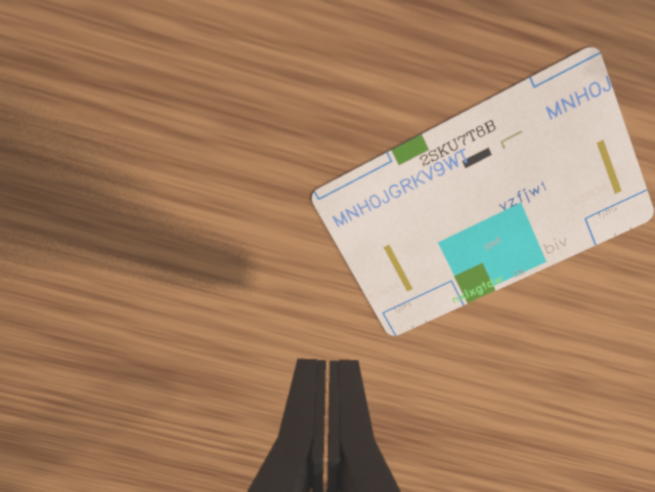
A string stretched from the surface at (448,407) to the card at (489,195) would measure 75 millimetres.
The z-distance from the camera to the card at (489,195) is 155 millimetres.
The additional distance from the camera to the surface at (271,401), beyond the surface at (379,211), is 25 millimetres.
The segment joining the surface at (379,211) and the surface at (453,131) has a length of 30 millimetres.
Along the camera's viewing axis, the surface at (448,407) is 182 millimetres out.
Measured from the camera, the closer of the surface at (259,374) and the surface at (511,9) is the surface at (511,9).
